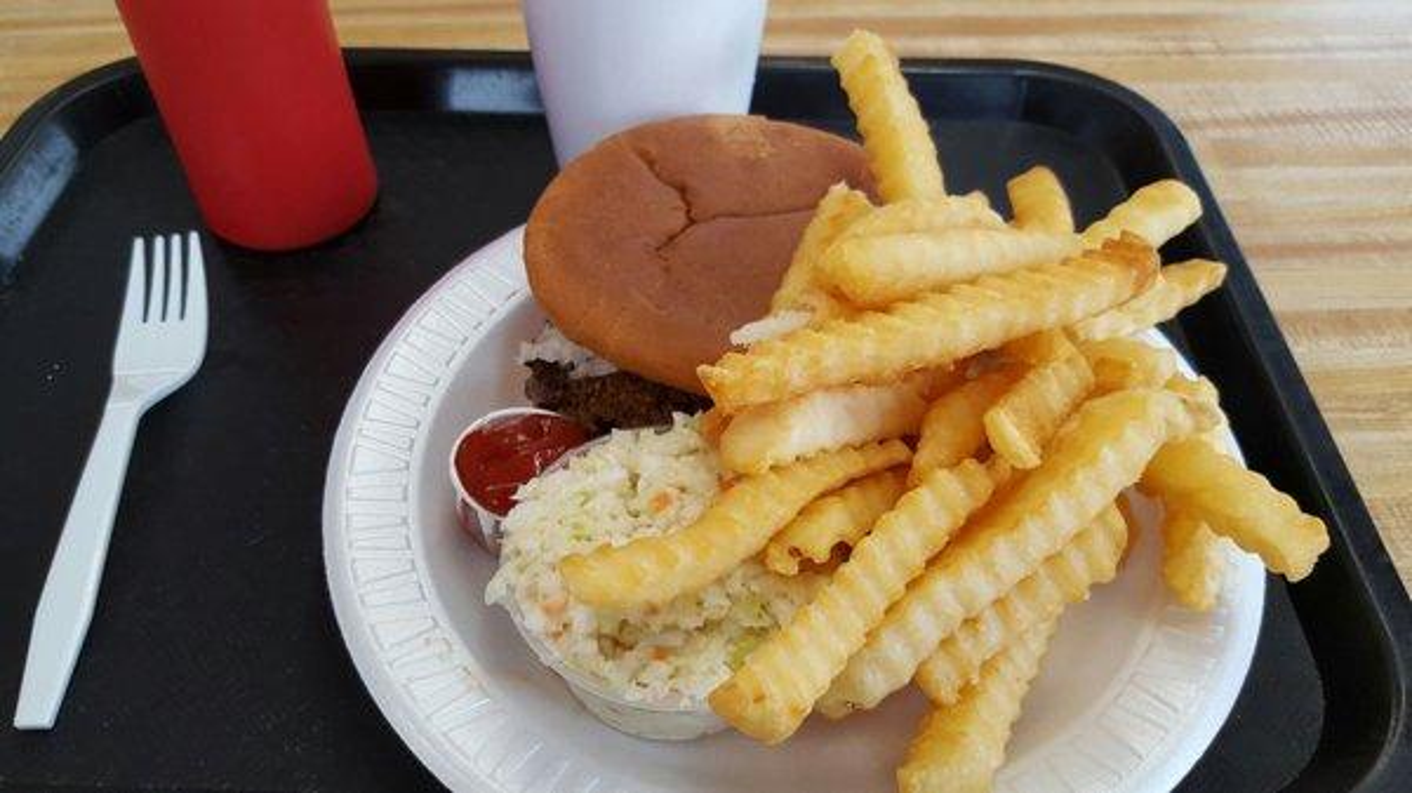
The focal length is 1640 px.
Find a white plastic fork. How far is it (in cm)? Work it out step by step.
Position in the image: (104, 471)
Edge pixels: (29, 725), (189, 231)
Apparent size = √((189 − 29)² + (725 − 231)²) = 519 px
True size ≈ 13.5 cm
Distance = focal length × true size ÷ apparent size = 1640 × 13.5 ÷ 519 = 42.7 cm
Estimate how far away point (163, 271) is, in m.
0.47
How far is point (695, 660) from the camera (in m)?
0.35
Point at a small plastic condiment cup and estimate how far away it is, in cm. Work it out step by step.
Position in the image: (464, 500)
Edge pixels: (471, 535), (507, 408)
Apparent size = √((507 − 471)² + (535 − 408)²) = 132 px
True size ≈ 3.2 cm
Distance = focal length × true size ÷ apparent size = 1640 × 3.2 ÷ 132 = 39.8 cm
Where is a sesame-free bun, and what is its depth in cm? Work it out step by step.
Position in the image: (678, 236)
Edge pixels: (549, 316), (838, 137)
Apparent size = √((838 − 549)² + (316 − 137)²) = 340 px
True size ≈ 8.8 cm
Distance = focal length × true size ÷ apparent size = 1640 × 8.8 ÷ 340 = 42.4 cm
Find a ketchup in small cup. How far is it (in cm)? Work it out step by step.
Position in the image: (507, 462)
Edge pixels: (460, 516), (551, 412)
Apparent size = √((551 − 460)² + (516 − 412)²) = 138 px
True size ≈ 3.4 cm
Distance = focal length × true size ÷ apparent size = 1640 × 3.4 ÷ 138 = 40.4 cm
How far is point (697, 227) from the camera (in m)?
0.43
